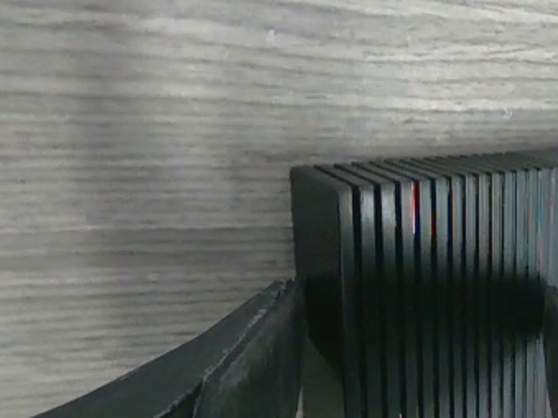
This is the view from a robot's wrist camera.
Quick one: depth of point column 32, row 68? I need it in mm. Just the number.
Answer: 137
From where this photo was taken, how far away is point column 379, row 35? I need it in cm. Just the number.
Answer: 15.1
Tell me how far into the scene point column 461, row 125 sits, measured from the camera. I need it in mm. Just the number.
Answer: 159
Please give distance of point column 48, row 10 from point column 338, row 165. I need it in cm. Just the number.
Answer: 5.9
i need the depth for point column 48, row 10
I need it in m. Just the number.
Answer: 0.136
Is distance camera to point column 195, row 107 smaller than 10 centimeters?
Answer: No.
